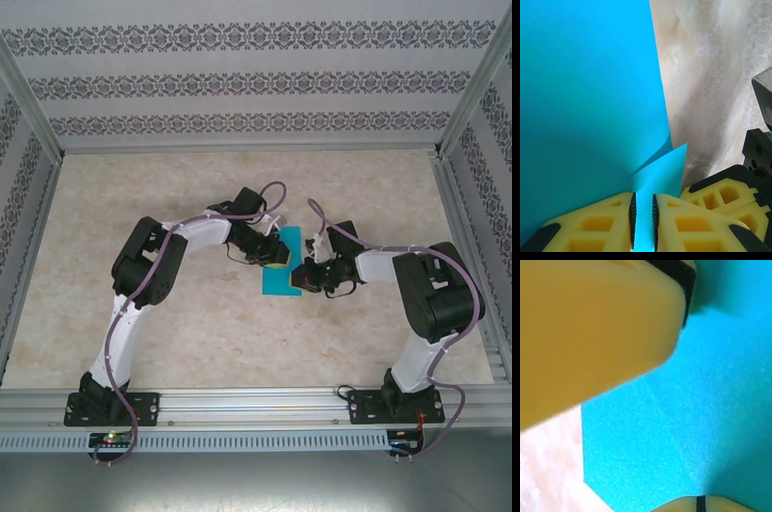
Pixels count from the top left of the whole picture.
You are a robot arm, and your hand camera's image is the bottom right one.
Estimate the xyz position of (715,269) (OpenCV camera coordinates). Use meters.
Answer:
(0.014, -0.023, 0.073)

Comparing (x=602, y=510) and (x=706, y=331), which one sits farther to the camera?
(x=602, y=510)

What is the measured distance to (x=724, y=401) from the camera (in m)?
0.078

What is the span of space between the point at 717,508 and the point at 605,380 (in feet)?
0.131

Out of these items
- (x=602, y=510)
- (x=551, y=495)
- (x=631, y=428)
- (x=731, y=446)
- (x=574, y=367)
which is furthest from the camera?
(x=551, y=495)

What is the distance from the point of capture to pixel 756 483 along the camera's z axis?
77 mm

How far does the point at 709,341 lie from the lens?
78 mm

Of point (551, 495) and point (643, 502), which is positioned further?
point (551, 495)

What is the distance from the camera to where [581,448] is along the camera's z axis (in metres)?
0.151

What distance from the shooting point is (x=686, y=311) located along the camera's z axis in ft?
0.252

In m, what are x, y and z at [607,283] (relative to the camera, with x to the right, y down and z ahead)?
(-0.005, -0.015, 0.054)

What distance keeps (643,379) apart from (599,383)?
0.121 ft

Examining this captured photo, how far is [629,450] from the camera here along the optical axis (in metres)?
0.115

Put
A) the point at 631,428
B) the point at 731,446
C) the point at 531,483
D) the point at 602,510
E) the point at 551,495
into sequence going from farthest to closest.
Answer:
the point at 531,483, the point at 551,495, the point at 602,510, the point at 631,428, the point at 731,446

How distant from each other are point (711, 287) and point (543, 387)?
38mm

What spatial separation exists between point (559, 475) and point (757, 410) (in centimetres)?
12.7

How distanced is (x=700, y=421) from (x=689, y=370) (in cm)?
1.2

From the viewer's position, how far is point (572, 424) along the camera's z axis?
15.3cm

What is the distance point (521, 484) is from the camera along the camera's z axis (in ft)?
0.754

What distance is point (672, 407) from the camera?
0.092 metres

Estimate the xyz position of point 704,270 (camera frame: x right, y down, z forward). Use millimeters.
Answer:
(12, -24, 75)

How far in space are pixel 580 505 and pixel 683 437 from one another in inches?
3.57
